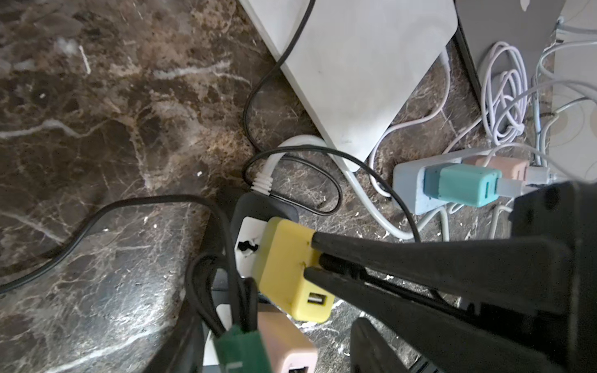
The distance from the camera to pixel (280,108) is 19.8 cm.
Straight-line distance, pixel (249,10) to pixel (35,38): 11.0 cm.
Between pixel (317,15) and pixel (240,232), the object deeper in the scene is pixel (317,15).
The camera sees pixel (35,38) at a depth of 11.4 cm.
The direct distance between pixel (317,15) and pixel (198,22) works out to 8.1 cm.
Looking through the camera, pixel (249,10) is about 16.3 cm away.
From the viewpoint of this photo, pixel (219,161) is 17.6 cm away.
